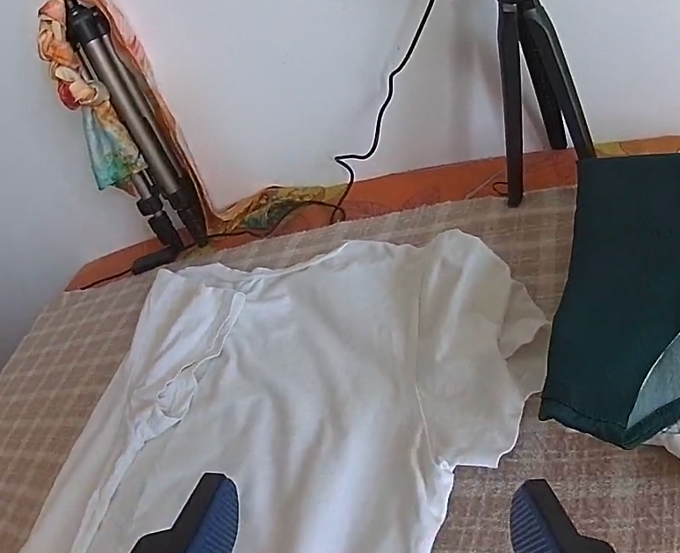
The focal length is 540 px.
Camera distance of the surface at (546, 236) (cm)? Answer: 37.4 centimeters.
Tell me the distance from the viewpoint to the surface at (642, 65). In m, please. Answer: 0.395 meters.
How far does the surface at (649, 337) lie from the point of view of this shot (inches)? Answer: 8.5 inches.
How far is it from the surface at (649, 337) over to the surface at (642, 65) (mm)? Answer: 306 millimeters.
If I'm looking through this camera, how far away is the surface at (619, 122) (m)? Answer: 0.437 meters.
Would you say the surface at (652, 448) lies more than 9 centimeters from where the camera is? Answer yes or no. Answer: Yes.
